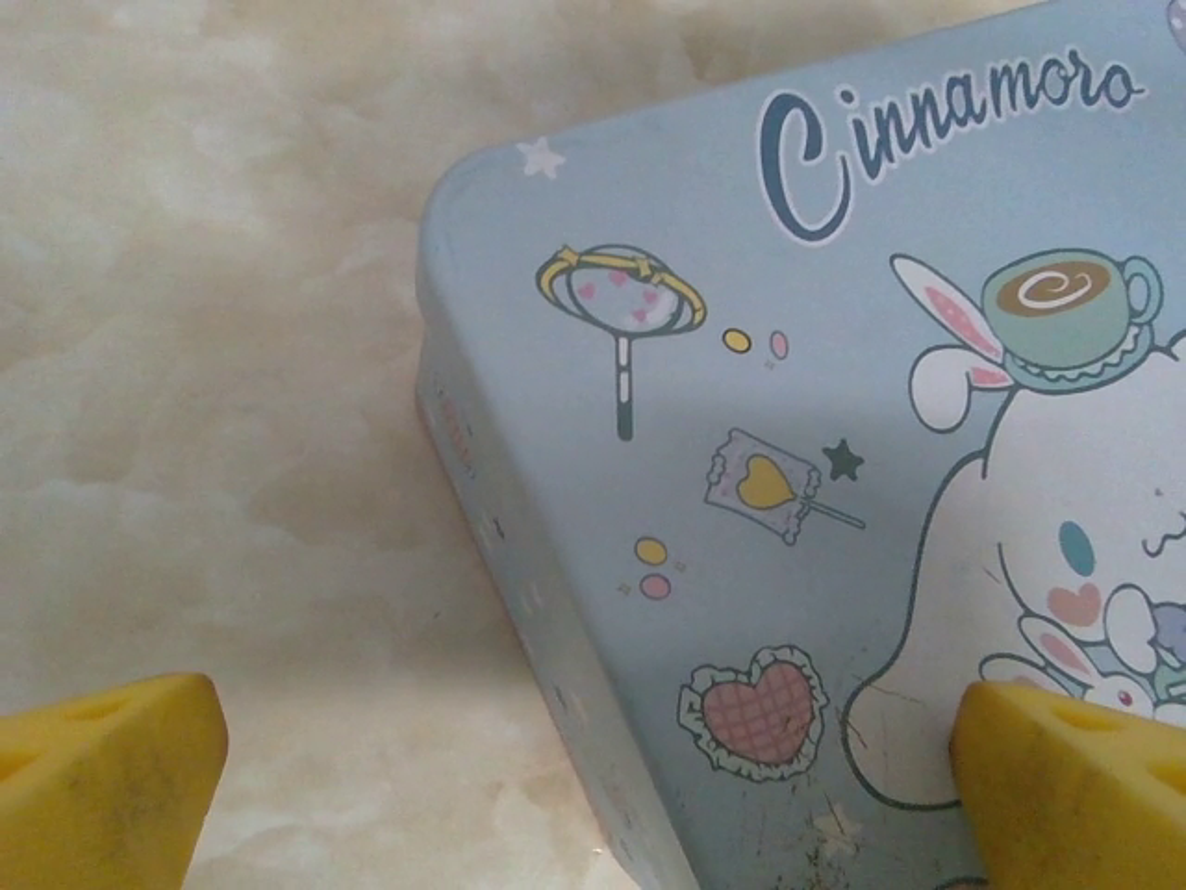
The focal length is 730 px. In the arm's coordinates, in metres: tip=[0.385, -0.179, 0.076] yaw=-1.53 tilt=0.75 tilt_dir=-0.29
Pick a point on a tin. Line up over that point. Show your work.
Tin: at (779, 483)
Going straight down, the gripper lands at: (587, 717)
Offset right in the image ≈ 0.022 m
Offset up in the image ≈ 0.029 m
Image right, in the arm's axes = (cos(yaw), sin(yaw)) = (cos(-1.53), sin(-1.53)) = (0.041, -0.999)
Image up, in the arm's axes = (-sin(yaw), cos(yaw)) = (0.999, 0.041)
Move = offset right × image right + offset up × image up = 0.022 × (0.041, -0.999) + 0.029 × (0.999, 0.041) = (0.030, -0.021) m
Goal = tip + move = (0.385, -0.179) + (0.030, -0.021) = (0.415, -0.200) m
Distance to move = √(0.030² + (-0.021)²) = 0.037 m
Lined up to begin with (within 0.02 m)? 0.037 ≥ 0.02, so no
